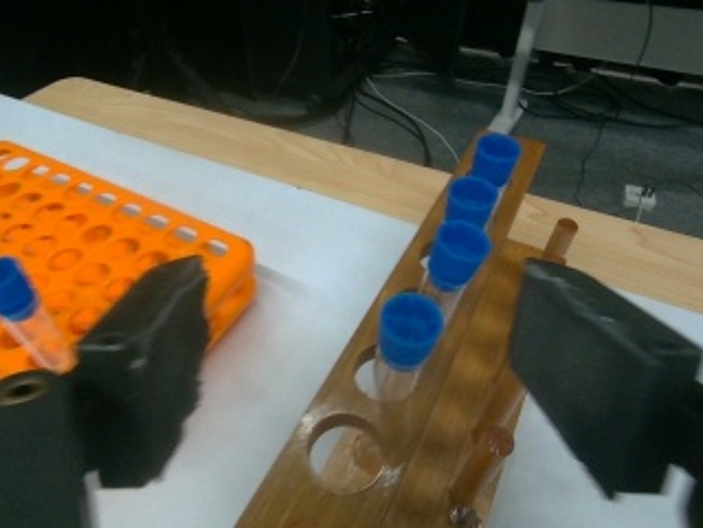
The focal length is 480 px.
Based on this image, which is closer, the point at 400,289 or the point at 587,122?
the point at 400,289

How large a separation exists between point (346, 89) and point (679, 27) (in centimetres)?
96.0

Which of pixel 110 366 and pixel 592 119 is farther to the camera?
pixel 592 119

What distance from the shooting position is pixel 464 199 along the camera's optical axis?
0.166 m

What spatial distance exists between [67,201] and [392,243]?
210 millimetres

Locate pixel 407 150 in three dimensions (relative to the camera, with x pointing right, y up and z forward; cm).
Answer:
(17.6, 36.5, 155.7)

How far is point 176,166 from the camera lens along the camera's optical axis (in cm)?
39.1

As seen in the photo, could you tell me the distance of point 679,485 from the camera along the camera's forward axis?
220mm

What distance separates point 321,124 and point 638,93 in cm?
113.9

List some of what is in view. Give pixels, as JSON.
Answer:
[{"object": "wooden rack", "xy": [418, 438]}]

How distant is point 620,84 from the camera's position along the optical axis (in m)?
1.831

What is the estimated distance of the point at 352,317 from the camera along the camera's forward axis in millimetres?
284

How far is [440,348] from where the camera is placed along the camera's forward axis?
0.167 metres

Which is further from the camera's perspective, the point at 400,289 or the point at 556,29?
the point at 556,29

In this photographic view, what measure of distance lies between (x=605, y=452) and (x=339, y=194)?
0.337 metres

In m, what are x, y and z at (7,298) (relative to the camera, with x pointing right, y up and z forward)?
(-0.115, -0.011, 0.149)

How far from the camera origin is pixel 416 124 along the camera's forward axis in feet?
5.474

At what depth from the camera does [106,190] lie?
0.945ft
